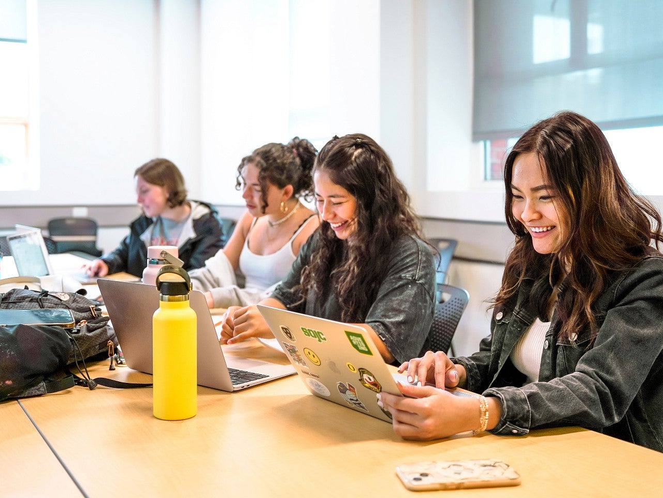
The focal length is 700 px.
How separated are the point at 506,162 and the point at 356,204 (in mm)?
533

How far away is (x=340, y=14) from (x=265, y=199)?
1463mm

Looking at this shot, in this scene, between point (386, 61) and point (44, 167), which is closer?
point (386, 61)

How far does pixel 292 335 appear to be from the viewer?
4.20 ft

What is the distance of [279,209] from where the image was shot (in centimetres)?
291

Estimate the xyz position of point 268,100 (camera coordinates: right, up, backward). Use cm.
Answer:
(-48, 113, -532)

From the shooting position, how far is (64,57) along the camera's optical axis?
5.75 meters

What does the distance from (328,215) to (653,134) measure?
1.61 m

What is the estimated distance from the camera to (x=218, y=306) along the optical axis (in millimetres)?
2544

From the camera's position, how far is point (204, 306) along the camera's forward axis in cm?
127

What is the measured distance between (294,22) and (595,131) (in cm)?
410

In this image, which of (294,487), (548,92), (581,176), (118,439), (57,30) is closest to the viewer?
(294,487)

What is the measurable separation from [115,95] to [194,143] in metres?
0.79

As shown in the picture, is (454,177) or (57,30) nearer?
(454,177)

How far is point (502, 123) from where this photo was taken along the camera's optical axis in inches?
135

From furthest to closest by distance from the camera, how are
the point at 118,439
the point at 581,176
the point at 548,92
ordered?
the point at 548,92, the point at 581,176, the point at 118,439

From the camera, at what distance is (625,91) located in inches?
111

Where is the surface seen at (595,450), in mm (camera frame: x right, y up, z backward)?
(413, -315, -1097)

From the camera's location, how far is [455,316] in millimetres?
2114

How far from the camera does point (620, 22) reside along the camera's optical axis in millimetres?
2812

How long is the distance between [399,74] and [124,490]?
2.95 metres

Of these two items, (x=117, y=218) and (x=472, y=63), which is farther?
(x=117, y=218)

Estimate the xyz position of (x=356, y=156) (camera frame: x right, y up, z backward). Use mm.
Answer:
(68, 252, -1904)
